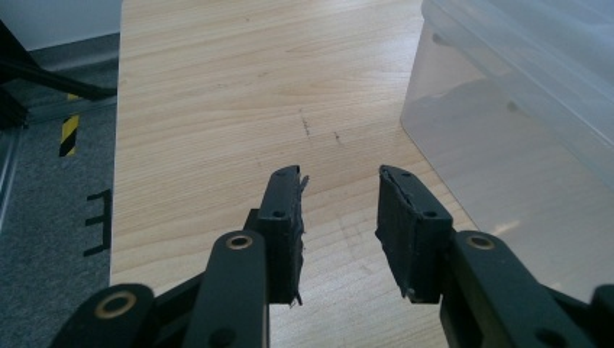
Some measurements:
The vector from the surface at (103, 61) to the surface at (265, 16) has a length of 124.9 centimeters.
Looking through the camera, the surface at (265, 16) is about 34.1 centimeters away.
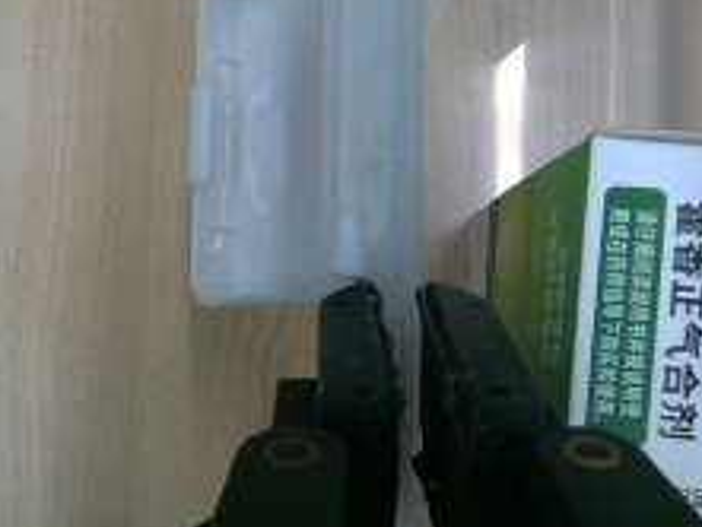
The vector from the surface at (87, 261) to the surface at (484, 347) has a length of 13.7 centimeters.
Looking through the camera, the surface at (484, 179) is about 19.2 centimeters away.
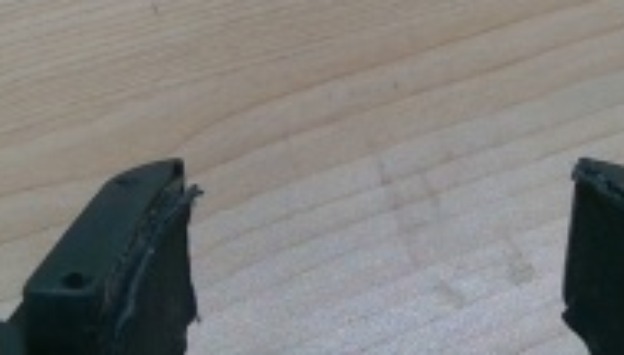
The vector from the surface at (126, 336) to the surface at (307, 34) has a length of 12.3 centimeters.
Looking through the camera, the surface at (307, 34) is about 18.2 centimeters away.
